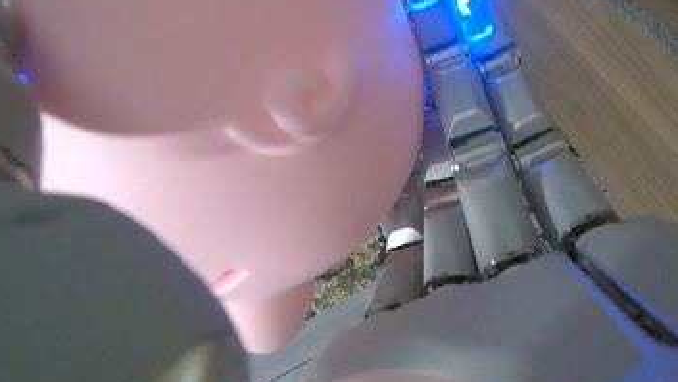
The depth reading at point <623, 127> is four hundred thirteen millimetres.
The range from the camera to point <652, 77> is three hundred thirty-four millimetres.
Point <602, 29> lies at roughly three hundred eighty-four millimetres from the camera.
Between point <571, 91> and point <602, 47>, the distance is one hundred nine millimetres.
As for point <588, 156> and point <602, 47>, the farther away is point <588, 156>.
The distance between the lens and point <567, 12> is four hundred thirty-five millimetres.
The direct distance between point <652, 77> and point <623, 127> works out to ninety millimetres.
